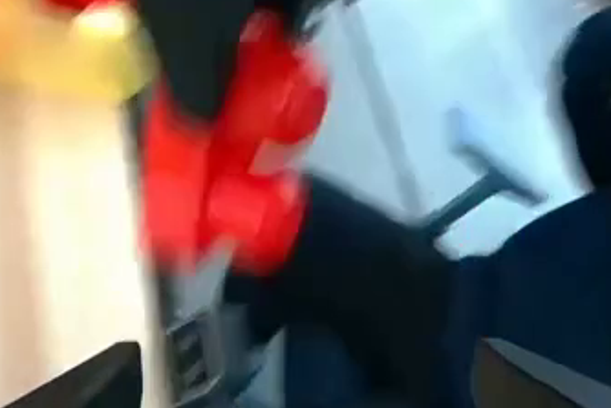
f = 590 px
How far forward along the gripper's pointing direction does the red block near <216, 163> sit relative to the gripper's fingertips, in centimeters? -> 4.6 centimeters
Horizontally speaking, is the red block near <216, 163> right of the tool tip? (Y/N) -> N
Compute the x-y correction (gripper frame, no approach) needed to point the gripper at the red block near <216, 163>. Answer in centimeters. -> left 2.1 centimeters, up 2.8 centimeters
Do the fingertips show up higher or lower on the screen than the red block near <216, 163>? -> lower
